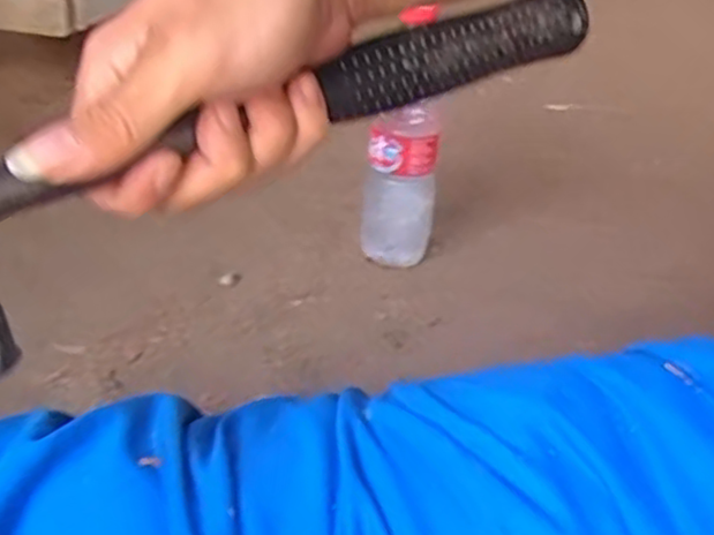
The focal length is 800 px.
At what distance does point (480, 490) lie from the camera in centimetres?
32.9

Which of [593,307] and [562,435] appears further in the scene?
[593,307]

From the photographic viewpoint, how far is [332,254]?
2.398ft

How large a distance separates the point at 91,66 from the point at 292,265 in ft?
1.487

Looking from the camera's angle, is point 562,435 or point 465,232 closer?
point 562,435

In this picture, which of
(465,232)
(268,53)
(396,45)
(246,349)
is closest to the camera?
(268,53)

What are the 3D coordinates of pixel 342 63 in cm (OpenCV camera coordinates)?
(-0.6, -7.7, 30.4)

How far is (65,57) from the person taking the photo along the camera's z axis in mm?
1052

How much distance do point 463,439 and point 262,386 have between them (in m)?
0.262

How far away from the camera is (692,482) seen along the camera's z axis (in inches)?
12.72

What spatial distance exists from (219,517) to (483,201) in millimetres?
590

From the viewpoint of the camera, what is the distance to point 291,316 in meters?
0.655

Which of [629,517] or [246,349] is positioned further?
[246,349]

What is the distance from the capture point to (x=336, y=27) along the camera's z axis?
0.956 ft

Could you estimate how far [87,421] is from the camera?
33.9cm

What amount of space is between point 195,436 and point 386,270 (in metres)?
0.401

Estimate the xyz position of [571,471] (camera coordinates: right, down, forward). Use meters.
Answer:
(0.089, 0.084, 0.333)

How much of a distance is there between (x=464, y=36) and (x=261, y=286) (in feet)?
1.299

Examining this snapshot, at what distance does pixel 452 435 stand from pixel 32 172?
0.658ft

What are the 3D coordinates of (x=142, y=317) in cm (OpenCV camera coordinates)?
(-17.1, 4.0, 64.3)

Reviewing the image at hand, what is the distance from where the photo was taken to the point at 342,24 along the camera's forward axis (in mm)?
295

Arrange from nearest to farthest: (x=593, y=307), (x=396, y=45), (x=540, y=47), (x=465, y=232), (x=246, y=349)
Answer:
(x=396, y=45), (x=540, y=47), (x=246, y=349), (x=593, y=307), (x=465, y=232)

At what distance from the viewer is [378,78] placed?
315 mm
